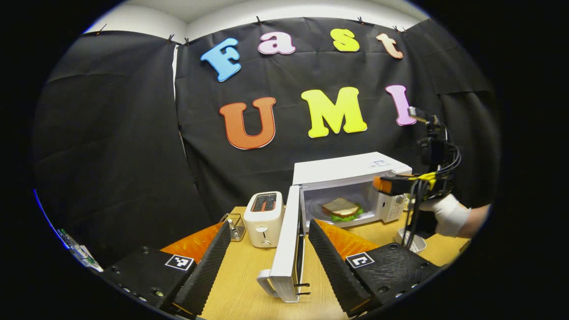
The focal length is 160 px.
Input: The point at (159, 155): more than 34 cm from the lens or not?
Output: yes
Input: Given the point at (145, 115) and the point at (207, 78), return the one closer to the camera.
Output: point at (145, 115)
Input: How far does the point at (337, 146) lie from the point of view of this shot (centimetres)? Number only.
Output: 80.9
